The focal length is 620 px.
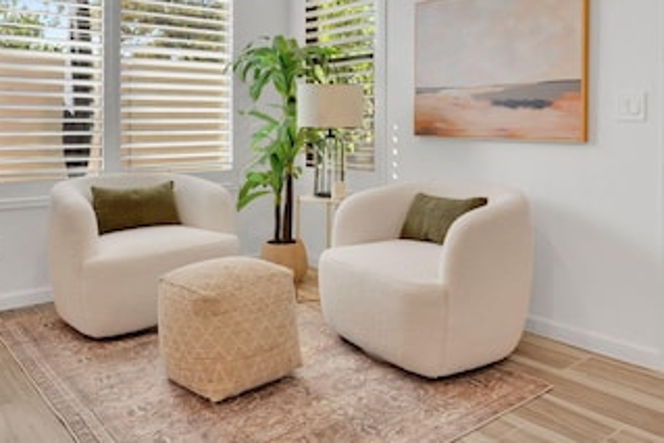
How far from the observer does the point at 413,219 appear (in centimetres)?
327

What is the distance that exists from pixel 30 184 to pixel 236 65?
1.51 metres

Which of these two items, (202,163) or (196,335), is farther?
(202,163)

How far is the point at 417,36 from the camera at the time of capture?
142 inches

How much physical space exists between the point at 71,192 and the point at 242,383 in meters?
1.52

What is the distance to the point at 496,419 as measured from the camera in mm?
2351

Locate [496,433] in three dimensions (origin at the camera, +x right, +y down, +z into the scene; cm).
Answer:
(57, 72, 225)

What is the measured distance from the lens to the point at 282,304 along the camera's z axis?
2.60 m

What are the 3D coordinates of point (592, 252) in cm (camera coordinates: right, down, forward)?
(123, 14, 294)

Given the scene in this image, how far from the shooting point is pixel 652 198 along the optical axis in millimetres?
2673

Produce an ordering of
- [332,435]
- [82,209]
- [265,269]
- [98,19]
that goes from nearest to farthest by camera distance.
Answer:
[332,435] < [265,269] < [82,209] < [98,19]

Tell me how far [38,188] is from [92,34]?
1.00 metres

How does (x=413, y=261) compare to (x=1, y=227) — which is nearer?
(x=413, y=261)

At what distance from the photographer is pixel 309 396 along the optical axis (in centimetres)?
255

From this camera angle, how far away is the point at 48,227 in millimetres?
3484

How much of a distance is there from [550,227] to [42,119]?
2948mm

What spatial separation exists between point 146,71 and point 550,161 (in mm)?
2632

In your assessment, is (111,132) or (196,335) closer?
(196,335)

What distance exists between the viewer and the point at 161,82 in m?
4.15

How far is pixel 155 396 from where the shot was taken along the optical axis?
2.57 metres

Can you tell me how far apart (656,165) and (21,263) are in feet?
11.3

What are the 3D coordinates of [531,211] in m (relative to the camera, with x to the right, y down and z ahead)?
(1.00, -0.06, 3.09)

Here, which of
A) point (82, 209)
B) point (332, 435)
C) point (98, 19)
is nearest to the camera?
point (332, 435)
